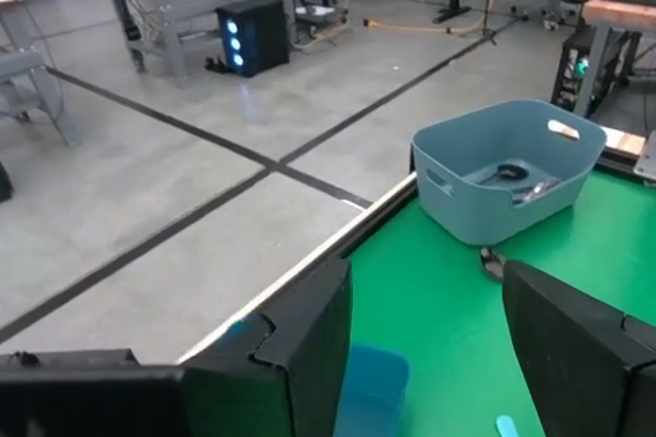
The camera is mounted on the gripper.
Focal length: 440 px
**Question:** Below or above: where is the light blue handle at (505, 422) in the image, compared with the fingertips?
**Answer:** The light blue handle at (505, 422) appears below the fingertips in the image.

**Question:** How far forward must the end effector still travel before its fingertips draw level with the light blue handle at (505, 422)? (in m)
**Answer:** Approx. 0.222 m.

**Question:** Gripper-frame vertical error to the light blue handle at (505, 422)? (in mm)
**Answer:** Go 283 mm down.

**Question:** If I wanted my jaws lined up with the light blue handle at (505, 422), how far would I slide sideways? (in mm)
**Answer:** It comes to 101 mm to the right.

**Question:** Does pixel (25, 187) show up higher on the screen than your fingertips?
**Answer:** Yes.

